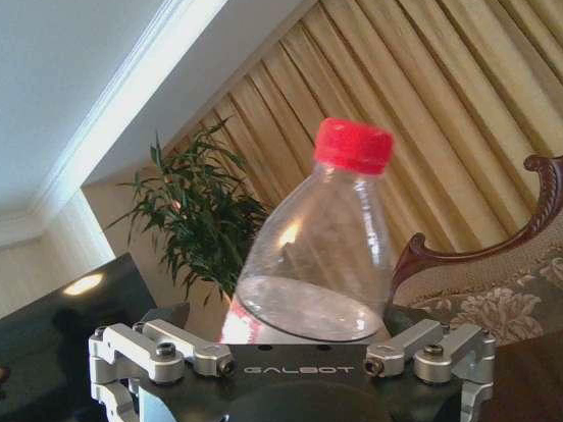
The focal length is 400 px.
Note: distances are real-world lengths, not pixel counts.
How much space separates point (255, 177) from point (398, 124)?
108.2cm

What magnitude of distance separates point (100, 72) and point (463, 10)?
194.7 centimetres

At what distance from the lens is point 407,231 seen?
242.3 cm

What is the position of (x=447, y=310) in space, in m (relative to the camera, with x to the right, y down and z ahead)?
(0.653, 0.394, 1.588)

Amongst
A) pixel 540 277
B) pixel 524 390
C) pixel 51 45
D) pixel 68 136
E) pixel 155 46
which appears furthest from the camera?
pixel 68 136

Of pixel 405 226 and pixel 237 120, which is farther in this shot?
pixel 237 120

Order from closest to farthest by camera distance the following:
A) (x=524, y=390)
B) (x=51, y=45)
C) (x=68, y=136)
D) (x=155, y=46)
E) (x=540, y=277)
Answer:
1. (x=524, y=390)
2. (x=540, y=277)
3. (x=51, y=45)
4. (x=155, y=46)
5. (x=68, y=136)

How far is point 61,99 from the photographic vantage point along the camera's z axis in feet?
7.253

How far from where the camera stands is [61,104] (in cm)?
224.8

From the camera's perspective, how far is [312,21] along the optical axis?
2485mm

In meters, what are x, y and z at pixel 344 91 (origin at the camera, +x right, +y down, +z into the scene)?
(0.381, -0.732, 2.463)

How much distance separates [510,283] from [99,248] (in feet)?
8.302

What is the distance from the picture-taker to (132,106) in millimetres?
2334

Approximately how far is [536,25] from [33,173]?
3134 millimetres

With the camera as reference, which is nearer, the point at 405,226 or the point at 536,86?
the point at 536,86

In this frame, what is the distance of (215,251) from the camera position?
2.241 metres

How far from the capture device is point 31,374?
82.68 inches

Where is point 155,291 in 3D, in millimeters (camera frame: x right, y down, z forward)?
(-913, 581, 2845)

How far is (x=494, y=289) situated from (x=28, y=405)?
2.320m

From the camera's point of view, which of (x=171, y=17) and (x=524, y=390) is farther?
(x=171, y=17)

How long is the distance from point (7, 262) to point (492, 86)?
11.261 ft

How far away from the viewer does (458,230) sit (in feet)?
7.486

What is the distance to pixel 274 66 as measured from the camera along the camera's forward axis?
2.683 m
